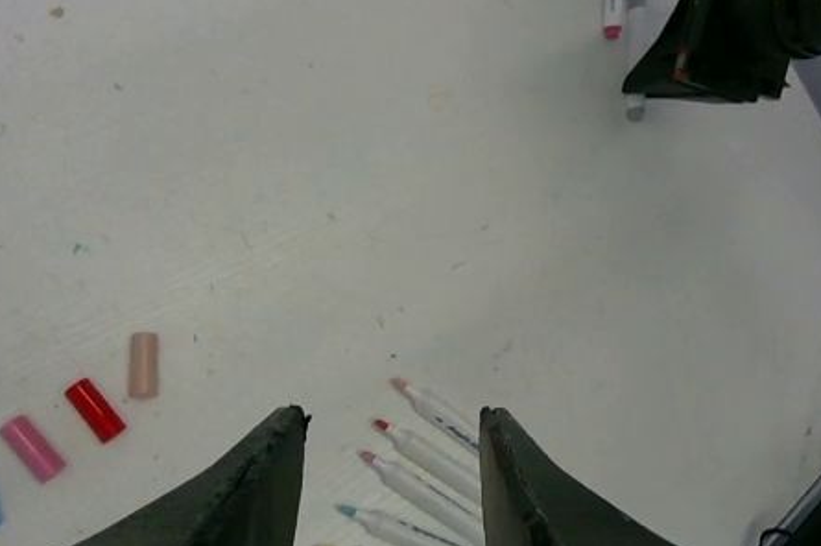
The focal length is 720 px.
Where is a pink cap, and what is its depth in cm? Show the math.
Position in the image: (21, 436)
Edges: (9, 420), (55, 475)
Apparent size = √((55 − 9)² + (475 − 420)²) = 72 px
True size ≈ 3.1 cm
Depth = focal length × true size / apparent size = 720 × 3.1 / 72 = 31.0 cm
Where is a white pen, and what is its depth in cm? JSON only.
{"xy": [412, 445], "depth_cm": 39.5}
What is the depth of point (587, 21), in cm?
52.9
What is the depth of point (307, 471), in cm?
37.4
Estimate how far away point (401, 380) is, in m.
0.407
